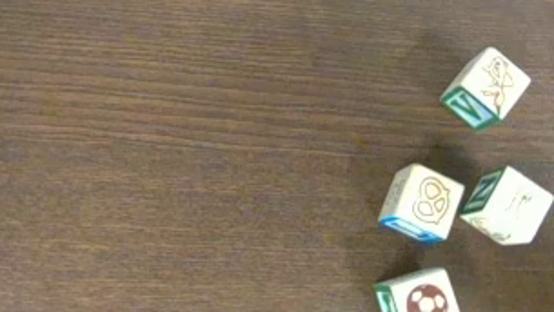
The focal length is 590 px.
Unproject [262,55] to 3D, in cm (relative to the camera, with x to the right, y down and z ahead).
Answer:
(-0.9, -5.8, 34.2)

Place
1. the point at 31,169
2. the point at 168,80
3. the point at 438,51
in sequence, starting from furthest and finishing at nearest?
the point at 438,51 > the point at 168,80 > the point at 31,169

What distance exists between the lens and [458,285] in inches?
12.90

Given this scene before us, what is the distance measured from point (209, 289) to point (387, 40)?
0.584 feet

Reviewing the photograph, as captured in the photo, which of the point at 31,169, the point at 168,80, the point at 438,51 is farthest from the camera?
the point at 438,51

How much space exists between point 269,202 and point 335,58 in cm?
9.4

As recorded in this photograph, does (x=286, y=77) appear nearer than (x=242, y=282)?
No

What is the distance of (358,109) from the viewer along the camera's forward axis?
0.343 metres

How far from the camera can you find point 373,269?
32.3 centimetres

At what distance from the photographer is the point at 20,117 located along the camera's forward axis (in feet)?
1.035

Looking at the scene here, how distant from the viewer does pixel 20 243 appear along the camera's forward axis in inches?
11.86

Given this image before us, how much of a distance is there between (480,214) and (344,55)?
11.9 centimetres

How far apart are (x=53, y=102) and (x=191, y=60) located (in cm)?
7.9

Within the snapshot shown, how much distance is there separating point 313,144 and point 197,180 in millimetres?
68

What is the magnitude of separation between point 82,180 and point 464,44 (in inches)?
9.32

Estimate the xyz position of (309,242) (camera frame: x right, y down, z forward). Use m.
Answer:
(0.018, 0.047, 0.322)

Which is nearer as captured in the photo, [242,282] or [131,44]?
[242,282]

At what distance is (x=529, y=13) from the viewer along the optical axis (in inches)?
14.65

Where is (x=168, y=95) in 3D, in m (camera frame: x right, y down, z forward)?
(-0.061, -0.034, 0.329)

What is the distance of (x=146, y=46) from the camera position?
333 millimetres

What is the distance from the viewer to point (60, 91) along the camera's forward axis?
12.65 inches

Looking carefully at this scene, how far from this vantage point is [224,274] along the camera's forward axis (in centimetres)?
31.2

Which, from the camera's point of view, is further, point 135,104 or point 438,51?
point 438,51
